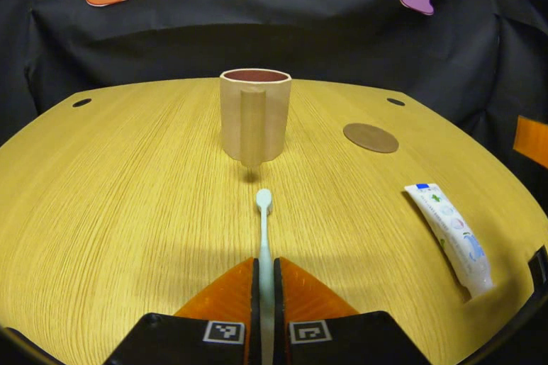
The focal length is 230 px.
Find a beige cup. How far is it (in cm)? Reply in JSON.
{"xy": [256, 88], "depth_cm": 18.5}
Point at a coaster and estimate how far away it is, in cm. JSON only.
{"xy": [369, 136], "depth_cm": 32.6}
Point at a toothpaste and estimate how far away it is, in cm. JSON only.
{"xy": [444, 217], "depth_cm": 17.3}
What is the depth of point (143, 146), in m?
0.271
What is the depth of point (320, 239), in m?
0.176
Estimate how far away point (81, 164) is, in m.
0.230
